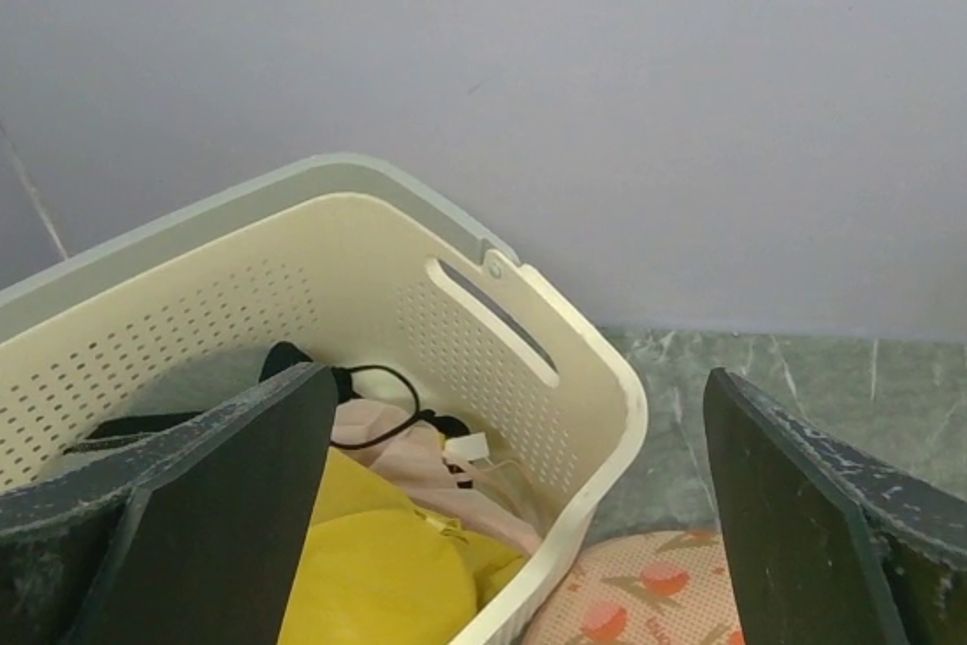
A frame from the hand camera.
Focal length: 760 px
Along the gripper's pointing direction, how far is the fingertip plane from the cream basket at (579, 378)? Roughly is fine.
Answer: 14 cm
Is the gripper more to the left than the cream basket at (579, 378) is?
Answer: Yes
